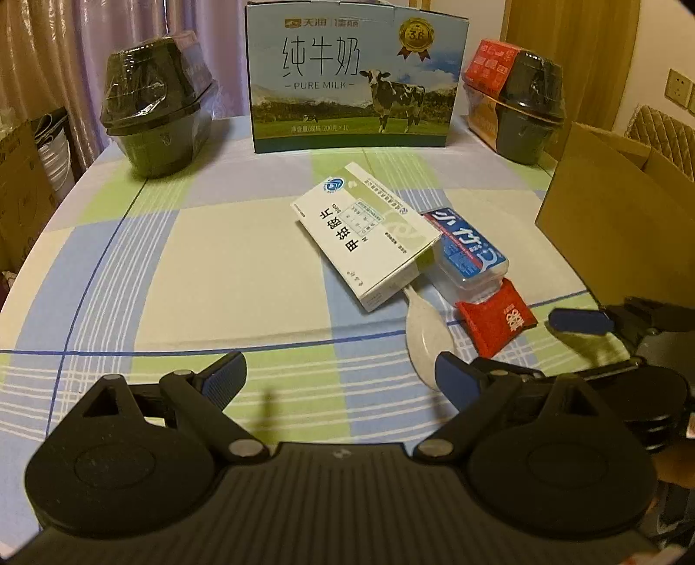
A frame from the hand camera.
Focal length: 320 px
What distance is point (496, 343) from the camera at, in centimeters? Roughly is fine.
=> 20 cm
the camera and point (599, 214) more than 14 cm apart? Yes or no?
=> yes
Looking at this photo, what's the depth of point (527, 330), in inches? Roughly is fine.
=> 9 in
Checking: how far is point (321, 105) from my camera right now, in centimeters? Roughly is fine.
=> 35 cm
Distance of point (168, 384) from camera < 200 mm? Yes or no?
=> yes
